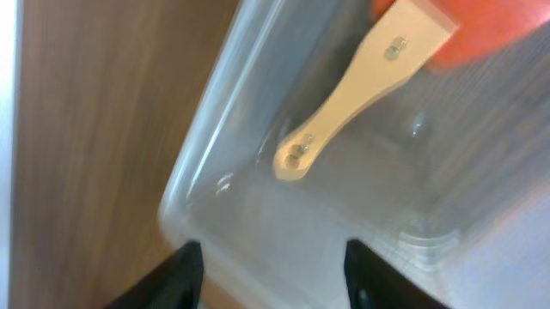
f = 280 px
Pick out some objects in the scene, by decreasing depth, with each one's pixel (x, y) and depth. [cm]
- clear plastic bin: [444, 177], 18.7 cm
- wooden spatula: [410, 33], 15.1 cm
- red object: [486, 27], 14.4 cm

